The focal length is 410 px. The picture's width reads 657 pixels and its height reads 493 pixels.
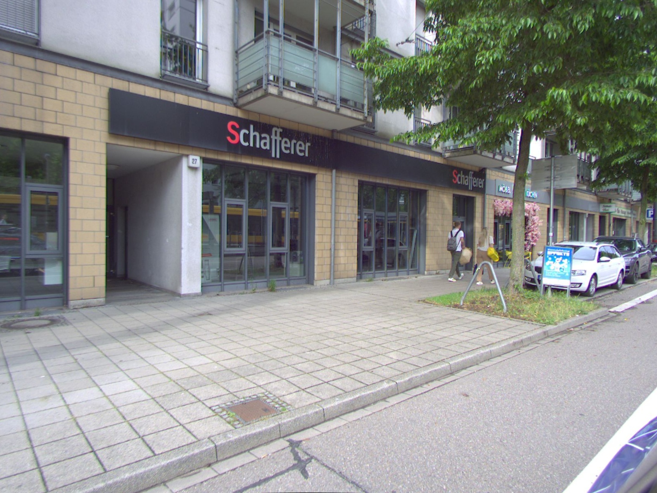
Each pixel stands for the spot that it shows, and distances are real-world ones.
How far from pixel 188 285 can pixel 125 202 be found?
4505mm

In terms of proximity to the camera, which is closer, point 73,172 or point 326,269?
point 73,172

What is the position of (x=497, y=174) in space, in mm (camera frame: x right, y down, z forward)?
(7388, -3027, 18128)

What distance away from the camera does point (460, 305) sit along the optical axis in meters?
8.70

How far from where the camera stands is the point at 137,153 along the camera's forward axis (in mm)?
8548

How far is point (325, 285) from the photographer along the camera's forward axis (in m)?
10.9

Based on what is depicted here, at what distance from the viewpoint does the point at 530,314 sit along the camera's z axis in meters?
7.98

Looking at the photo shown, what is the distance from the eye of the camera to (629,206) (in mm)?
33045

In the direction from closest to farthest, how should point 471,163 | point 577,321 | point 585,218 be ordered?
point 577,321 < point 471,163 < point 585,218

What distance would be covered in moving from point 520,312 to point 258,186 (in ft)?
46.9

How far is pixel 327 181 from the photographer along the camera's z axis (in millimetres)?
11290

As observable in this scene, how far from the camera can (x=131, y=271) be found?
36.7ft

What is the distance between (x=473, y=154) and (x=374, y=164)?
4.65m

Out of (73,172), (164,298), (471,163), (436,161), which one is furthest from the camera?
(471,163)

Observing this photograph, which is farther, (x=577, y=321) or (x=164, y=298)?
(x=164, y=298)

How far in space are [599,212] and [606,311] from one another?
22.9 m

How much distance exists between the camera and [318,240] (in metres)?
11.2

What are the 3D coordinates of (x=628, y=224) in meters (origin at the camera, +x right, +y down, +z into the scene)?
(24.06, -1.69, 33.75)

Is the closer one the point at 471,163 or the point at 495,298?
the point at 495,298

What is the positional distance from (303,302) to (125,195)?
265 inches

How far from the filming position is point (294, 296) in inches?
362

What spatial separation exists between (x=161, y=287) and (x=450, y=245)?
8.72 meters

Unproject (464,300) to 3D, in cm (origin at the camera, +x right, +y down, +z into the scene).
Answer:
(292, 111, 893)
